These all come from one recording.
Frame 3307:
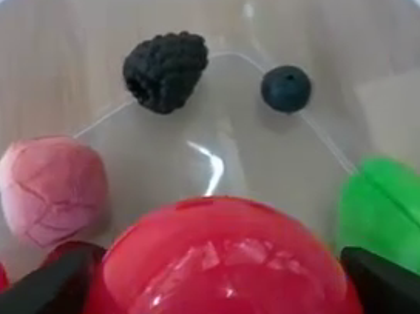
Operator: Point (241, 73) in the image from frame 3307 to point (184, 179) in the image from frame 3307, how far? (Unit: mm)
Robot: Roughly 42 mm.
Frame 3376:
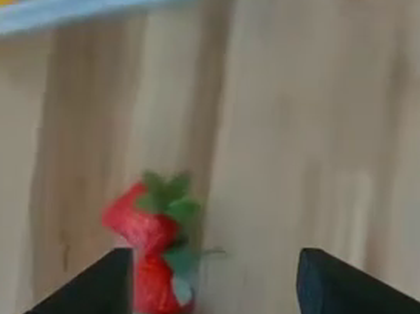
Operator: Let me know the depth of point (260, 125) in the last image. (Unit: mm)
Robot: Roughly 263 mm.
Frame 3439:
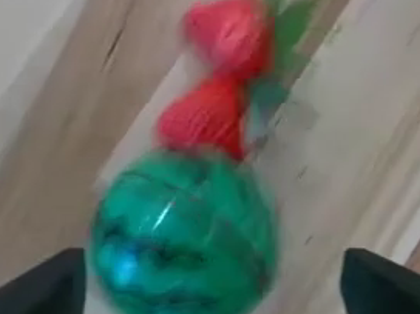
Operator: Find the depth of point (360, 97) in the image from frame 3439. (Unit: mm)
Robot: Roughly 216 mm.
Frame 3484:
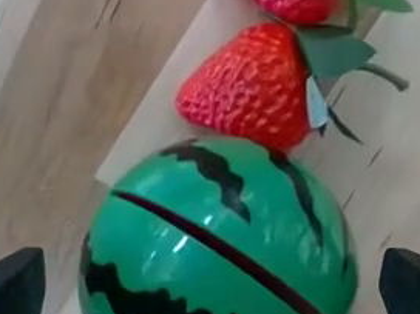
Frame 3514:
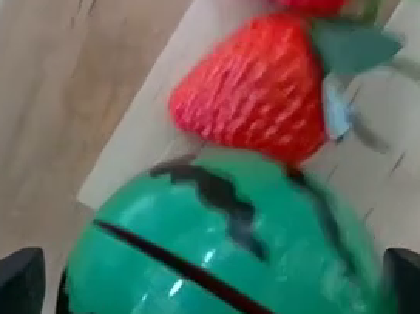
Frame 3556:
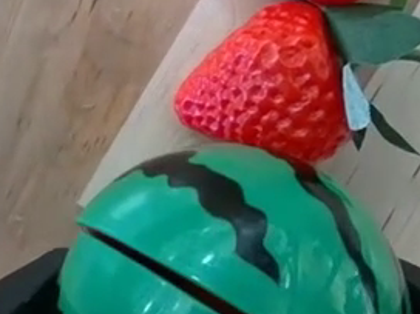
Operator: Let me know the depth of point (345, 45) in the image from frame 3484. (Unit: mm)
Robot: Roughly 121 mm.
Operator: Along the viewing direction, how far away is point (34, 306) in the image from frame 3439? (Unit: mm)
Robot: Roughly 73 mm.
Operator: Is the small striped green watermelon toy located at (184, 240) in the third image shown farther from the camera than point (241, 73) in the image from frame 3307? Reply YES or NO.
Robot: NO.
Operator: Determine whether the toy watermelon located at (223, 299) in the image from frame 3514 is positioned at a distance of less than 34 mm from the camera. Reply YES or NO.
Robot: NO.
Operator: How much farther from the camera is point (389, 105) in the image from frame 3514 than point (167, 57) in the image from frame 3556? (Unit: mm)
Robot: 21 mm.
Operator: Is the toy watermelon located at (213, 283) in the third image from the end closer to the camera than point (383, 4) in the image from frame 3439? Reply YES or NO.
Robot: YES.
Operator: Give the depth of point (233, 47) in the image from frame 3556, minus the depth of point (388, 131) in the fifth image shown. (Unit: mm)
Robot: -36 mm.
